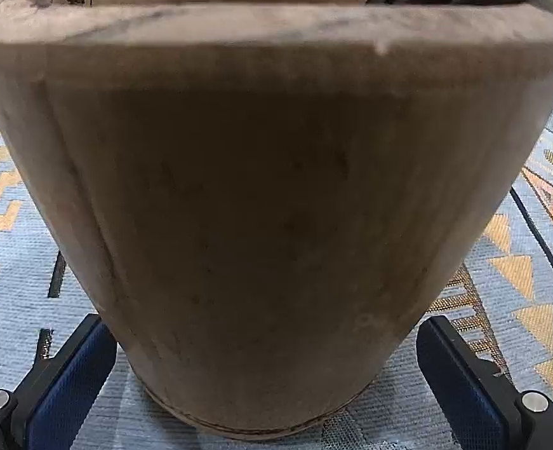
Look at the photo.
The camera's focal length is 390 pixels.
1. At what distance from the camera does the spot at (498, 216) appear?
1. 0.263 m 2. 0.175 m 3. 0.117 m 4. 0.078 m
2
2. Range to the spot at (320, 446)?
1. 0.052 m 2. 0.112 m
2
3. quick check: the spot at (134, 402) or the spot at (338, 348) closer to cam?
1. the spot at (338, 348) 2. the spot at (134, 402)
1
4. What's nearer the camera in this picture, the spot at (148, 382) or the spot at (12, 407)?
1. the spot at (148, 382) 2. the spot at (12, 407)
2
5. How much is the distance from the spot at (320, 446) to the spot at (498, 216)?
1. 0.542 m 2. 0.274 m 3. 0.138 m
3
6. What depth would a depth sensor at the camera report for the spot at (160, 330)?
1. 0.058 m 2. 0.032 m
1
